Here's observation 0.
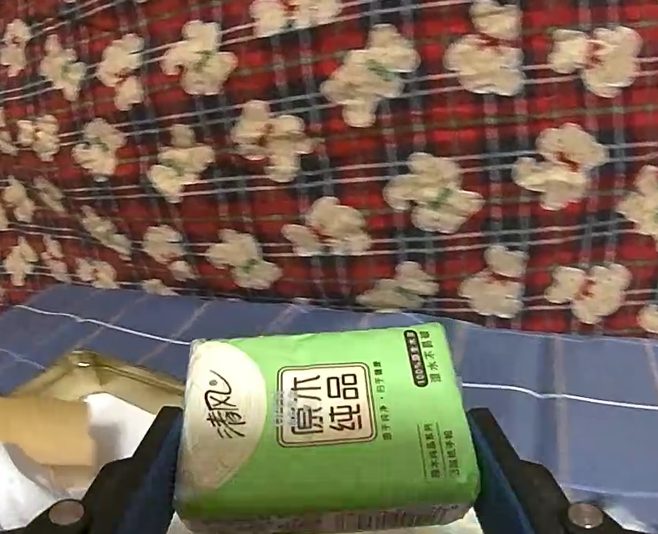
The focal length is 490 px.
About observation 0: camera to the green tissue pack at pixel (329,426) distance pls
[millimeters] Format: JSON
{"value_mm": 104}
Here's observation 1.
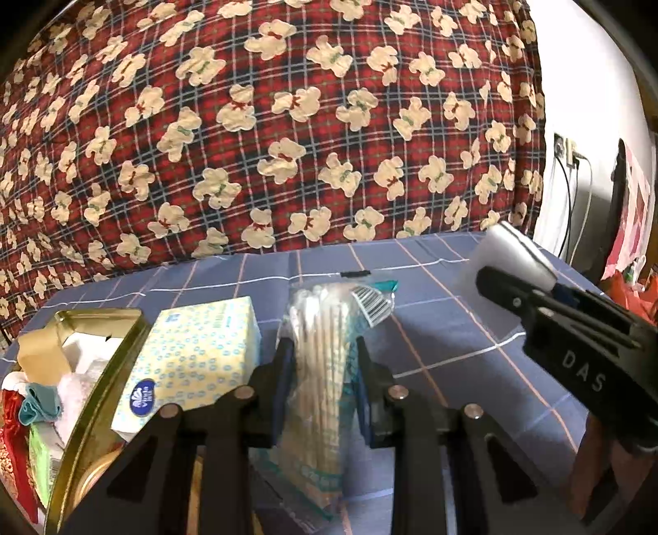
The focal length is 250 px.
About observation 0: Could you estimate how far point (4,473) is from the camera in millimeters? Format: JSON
{"value_mm": 104}
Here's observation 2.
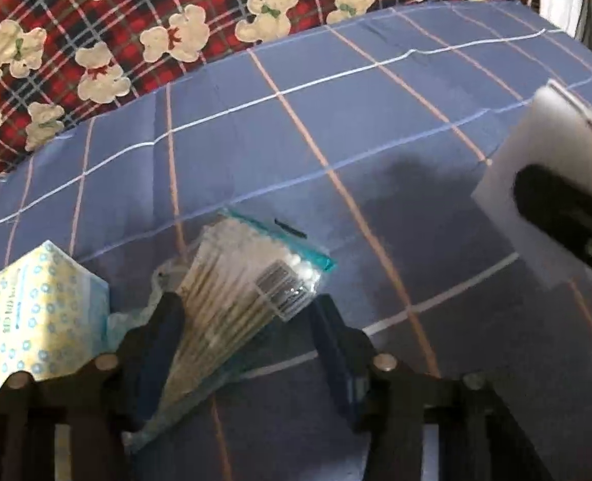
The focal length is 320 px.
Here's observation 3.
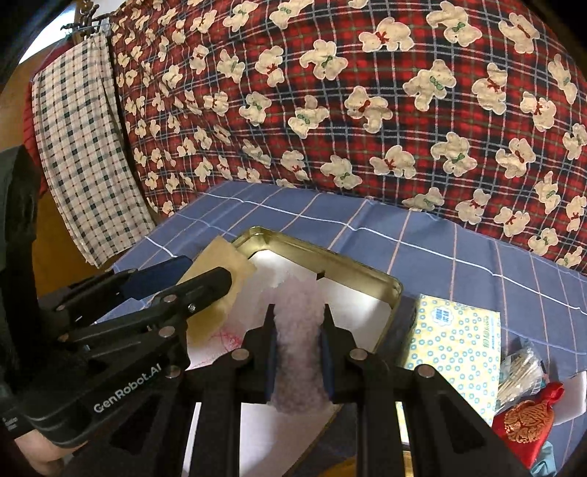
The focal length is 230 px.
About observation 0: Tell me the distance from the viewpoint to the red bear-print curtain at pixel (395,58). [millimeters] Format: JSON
{"value_mm": 357}
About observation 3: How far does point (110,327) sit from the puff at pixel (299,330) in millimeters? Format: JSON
{"value_mm": 85}
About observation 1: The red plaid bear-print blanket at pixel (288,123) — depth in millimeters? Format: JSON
{"value_mm": 321}
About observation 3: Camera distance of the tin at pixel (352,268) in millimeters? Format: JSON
{"value_mm": 223}
